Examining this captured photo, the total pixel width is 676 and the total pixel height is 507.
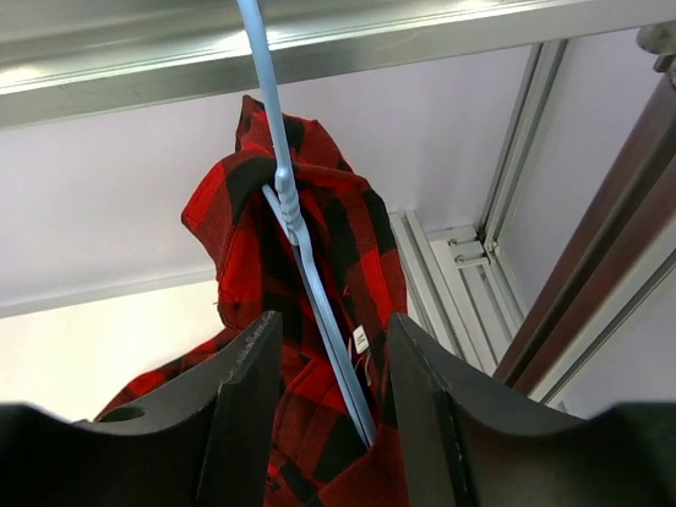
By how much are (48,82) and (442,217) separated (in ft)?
2.059

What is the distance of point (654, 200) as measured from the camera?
188 millimetres

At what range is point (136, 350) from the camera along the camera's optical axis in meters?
0.604

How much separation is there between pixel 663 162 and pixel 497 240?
20.60 inches

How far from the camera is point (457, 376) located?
94 mm

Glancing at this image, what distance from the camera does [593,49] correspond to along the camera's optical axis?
422 millimetres

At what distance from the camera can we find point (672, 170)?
17.8cm

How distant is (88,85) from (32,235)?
56.1 cm

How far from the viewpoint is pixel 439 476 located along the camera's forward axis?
0.083 m

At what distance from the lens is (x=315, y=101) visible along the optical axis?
494 mm

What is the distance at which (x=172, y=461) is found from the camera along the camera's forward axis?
5.8cm

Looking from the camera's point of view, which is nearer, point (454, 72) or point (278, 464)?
point (278, 464)

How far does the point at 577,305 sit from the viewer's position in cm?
25.4

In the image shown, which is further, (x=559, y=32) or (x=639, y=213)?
(x=639, y=213)

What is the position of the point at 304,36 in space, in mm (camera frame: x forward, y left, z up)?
(109, 8, 49)

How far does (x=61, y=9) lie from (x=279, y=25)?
4.6 cm

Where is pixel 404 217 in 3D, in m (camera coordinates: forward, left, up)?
(0.665, -0.092, 0.050)

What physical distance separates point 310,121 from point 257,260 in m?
0.159

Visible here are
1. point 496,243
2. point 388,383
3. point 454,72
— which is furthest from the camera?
point 496,243

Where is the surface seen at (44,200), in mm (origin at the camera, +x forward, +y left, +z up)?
(531, 327, 59)

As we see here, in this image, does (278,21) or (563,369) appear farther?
(563,369)

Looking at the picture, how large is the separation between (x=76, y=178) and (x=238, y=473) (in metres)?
0.511

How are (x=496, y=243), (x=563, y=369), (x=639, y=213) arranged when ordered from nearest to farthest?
(x=639, y=213), (x=563, y=369), (x=496, y=243)
